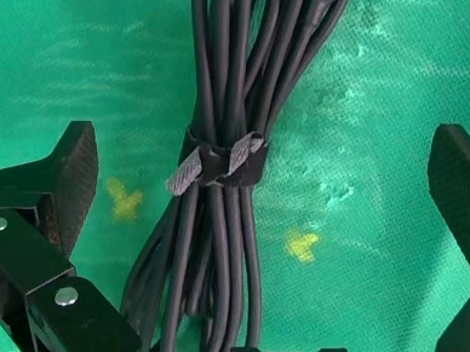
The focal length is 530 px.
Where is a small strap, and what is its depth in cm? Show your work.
Position in the image: (213, 166)
Opposite edges: (181, 163), (263, 164)
Size in the image = √((263 - 181)² + (164 - 163)²) = 82 px
True size ≈ 2.3 cm
Depth = focal length · true size / size in the image = 530 · 2.3 / 82 = 14.9 cm
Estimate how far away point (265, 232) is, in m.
0.178
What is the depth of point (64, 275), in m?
0.090
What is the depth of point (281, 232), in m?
0.178
